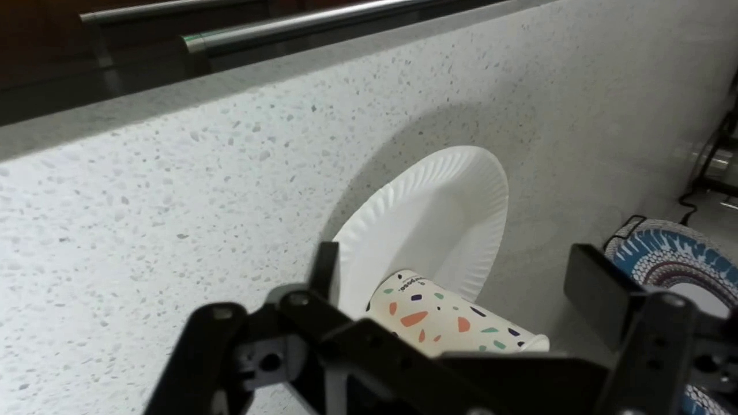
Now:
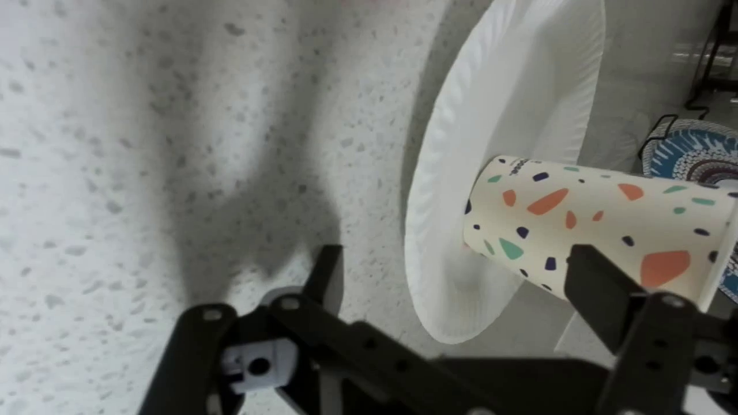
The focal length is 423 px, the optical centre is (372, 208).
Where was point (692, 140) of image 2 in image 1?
[661, 241]
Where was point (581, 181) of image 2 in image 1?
[438, 308]
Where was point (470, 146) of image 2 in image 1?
[371, 266]
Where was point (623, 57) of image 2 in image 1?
[560, 182]
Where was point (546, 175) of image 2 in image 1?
[420, 297]
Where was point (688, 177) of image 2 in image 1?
[647, 276]
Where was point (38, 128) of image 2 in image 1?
[74, 294]
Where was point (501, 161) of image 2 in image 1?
[399, 277]
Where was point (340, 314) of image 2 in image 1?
hidden
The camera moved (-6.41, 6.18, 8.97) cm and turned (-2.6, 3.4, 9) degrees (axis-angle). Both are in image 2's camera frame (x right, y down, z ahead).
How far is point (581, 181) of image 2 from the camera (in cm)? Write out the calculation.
In image 1: (438, 308)
Lens distortion: small
Without the rotation = (438, 308) rotated by (2.6, -3.4, -9) degrees = (425, 278)
Shift in x = 425 - 581 = -156 px
Pixels from centre = 425 - 372 = 53 px
Depth = (focal length * move right - pixels from centre * move ahead) / shift = (423 * (-6.41) - 53 * 8.97) / (-156) = (-2711.43 - 475.41) / (-156) = -3186.84 / (-156) = 20.4 cm
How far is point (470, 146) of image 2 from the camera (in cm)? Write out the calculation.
In image 1: (371, 266)
Lens distortion: small
Without the rotation = (371, 266) rotated by (2.6, -3.4, -9) degrees = (354, 248)
Shift in x = 354 - 470 = -116 px
Pixels from centre = 354 - 372 = -18 px
Depth = (focal length * move right - pixels from centre * move ahead) / shift = (423 * (-6.41) - (-18) * 8.97) / (-116) = (-2711.43 - (-161.46)) / (-116) = -2549.97 / (-116) = 22.0 cm
